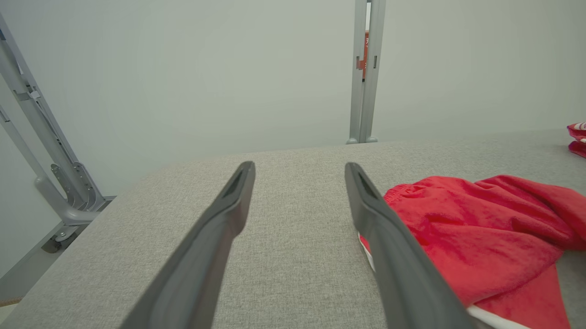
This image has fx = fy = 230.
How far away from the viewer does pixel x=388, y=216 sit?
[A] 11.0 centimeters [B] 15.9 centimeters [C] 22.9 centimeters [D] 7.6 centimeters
D
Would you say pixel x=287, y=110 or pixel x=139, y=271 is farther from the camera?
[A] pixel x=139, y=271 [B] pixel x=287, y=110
B
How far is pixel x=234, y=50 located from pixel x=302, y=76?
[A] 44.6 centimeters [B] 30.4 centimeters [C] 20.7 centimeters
C
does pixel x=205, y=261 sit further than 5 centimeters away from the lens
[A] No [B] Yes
B
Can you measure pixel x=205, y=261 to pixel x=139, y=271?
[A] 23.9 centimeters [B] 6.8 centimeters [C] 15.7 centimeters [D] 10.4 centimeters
A
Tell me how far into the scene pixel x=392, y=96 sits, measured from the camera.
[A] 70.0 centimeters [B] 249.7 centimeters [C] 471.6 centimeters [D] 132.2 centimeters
A
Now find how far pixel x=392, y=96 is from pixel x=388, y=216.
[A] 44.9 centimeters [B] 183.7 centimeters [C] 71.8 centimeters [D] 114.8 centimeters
C
